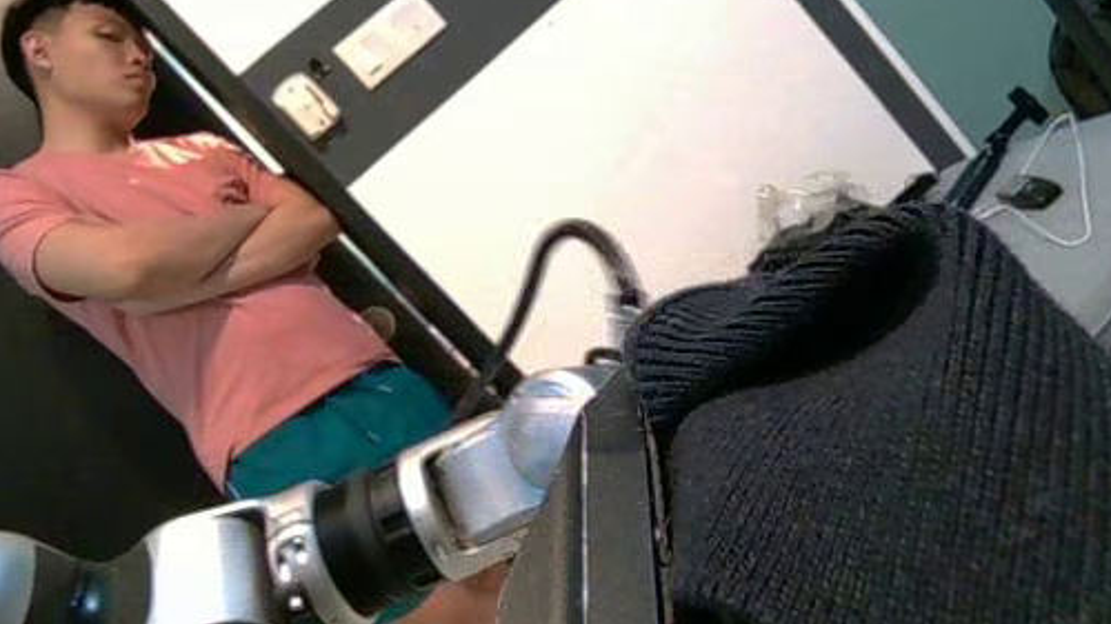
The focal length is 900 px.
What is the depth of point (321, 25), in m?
1.33
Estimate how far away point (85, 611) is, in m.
0.32
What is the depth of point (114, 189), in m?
1.21
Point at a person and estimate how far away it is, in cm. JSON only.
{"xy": [209, 312], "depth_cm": 121.0}
